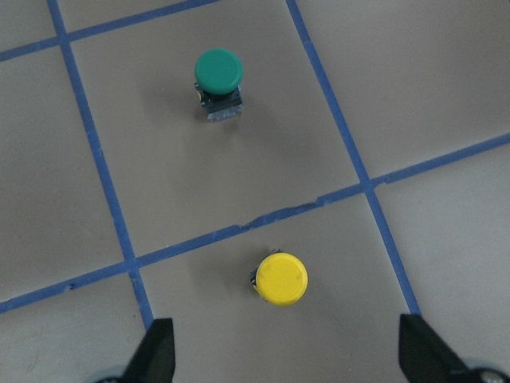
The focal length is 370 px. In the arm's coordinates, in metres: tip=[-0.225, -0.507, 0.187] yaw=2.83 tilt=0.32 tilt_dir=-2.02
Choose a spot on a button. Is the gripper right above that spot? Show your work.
Button: at (281, 278)
Going straight down, the gripper lands at: (261, 299)
Gap right in the image ≈ 0.011 m
Gap up in the image ≈ 0.020 m
Image right, in the arm's axes = (cos(yaw), sin(yaw)) = (cos(2.83), sin(2.83)) = (-0.952, 0.307)
Image up, in the arm's axes = (-sin(yaw), cos(yaw)) = (-0.307, -0.952)
Move = gap right × image right + gap up × image up = 0.011 × (-0.952, 0.307) + 0.020 × (-0.307, -0.952) = (-0.017, -0.016) m
Target = tip + move = (-0.225, -0.507) + (-0.017, -0.016) = (-0.242, -0.523) m
Length of the move = √((-0.017)² + (-0.016)²) = 0.023 m
Lined up (within 0.02 m)? 0.023 ≥ 0.02, so no
